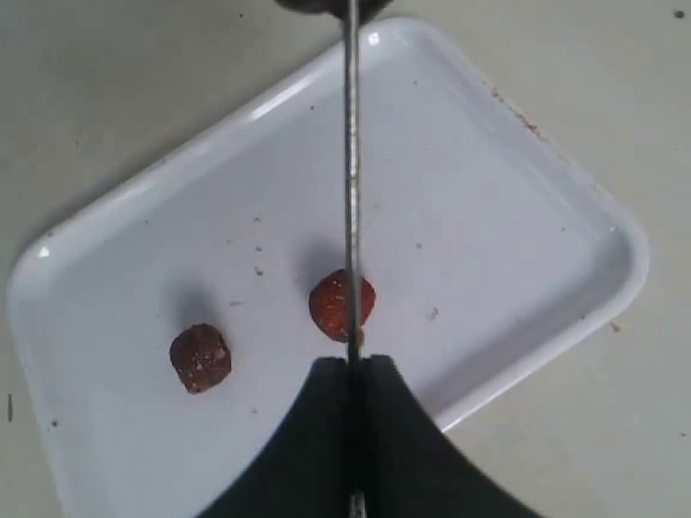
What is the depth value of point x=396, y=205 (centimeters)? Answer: 27.7cm
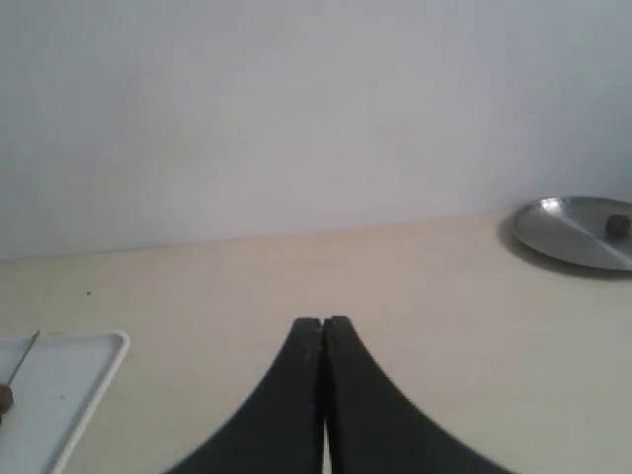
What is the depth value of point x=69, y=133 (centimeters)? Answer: 62.2cm
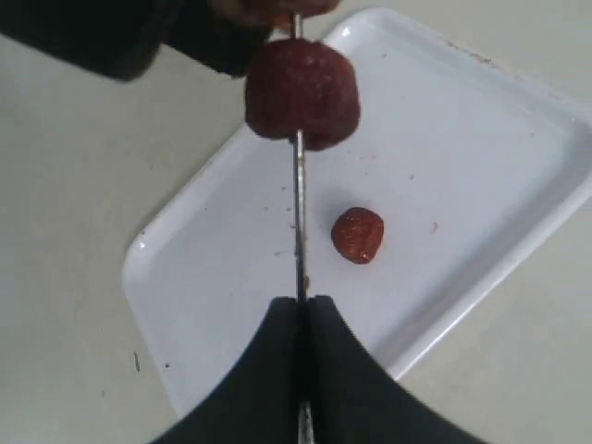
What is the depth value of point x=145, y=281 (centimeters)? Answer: 32.0cm
